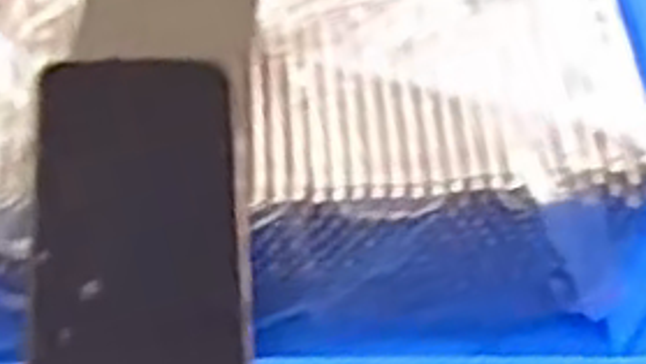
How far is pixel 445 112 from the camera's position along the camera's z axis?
0.58 meters

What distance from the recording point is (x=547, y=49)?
0.60 metres

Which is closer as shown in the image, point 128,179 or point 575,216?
point 128,179

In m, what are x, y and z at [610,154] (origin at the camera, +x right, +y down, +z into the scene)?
(0.115, -0.011, 0.569)

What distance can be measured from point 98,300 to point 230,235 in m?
0.05

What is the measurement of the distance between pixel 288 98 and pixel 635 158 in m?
0.14

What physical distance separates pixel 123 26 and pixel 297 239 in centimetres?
11.1

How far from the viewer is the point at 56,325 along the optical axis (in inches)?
18.97

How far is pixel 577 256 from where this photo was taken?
58.2 cm

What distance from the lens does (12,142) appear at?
55.3 centimetres

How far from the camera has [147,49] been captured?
1.874ft

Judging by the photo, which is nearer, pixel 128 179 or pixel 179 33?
pixel 128 179

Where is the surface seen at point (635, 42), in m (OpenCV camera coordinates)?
(0.131, -0.058, 0.596)

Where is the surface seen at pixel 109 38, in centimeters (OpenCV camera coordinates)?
(-8.6, -5.8, 57.0)

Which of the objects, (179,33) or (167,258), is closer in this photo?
(167,258)

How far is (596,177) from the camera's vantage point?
56.7 cm

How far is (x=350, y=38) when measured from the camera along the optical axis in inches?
23.62

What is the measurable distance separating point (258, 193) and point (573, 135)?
0.423ft

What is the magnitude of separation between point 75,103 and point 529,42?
0.20 metres

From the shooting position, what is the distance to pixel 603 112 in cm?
57.6

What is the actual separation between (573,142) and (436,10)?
0.09m
